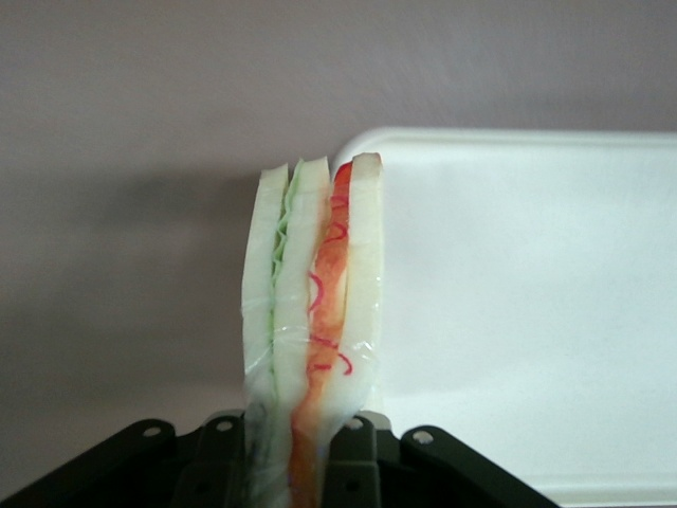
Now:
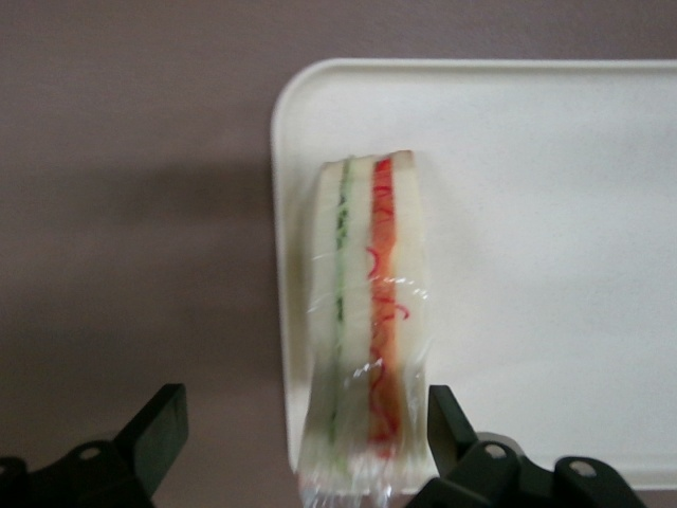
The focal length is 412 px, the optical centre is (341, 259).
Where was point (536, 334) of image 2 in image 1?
[554, 365]
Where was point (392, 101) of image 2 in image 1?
[435, 163]
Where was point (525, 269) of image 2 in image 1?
[545, 307]
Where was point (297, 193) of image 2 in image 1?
hidden
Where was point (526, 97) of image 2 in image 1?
[549, 161]
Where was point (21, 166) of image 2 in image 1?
[100, 217]
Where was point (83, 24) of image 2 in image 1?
[166, 96]
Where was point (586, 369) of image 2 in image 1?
[597, 395]
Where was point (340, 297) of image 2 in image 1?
moved
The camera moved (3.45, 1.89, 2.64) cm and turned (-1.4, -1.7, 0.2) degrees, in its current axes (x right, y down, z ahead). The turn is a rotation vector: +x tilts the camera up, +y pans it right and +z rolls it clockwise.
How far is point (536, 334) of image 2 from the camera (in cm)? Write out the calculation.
Match in image 1: (554, 365)
Lens distortion: small
Without the rotation = (554, 365) rotated by (1.4, 1.7, -0.2) degrees = (569, 355)
Parallax in x = 569 - 536 = 33 px
Pixels from centre = 569 - 341 = 228 px
Depth = (focal length * move right - pixels from centre * move ahead) / parallax = (412 * 3.45 - 228 * 2.64) / 33 = (1421.4 - 601.92) / 33 = 819.48 / 33 = 24.8 cm
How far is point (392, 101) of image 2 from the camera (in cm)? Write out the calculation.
Match in image 1: (435, 163)
Lens distortion: small
Without the rotation = (435, 163) rotated by (1.4, 1.7, -0.2) degrees = (448, 151)
Parallax in x = 448 - 392 = 56 px
Pixels from centre = 448 - 341 = 107 px
Depth = (focal length * move right - pixels from centre * move ahead) / parallax = (412 * 3.45 - 107 * 2.64) / 56 = (1421.4 - 282.48) / 56 = 1138.92 / 56 = 20.3 cm
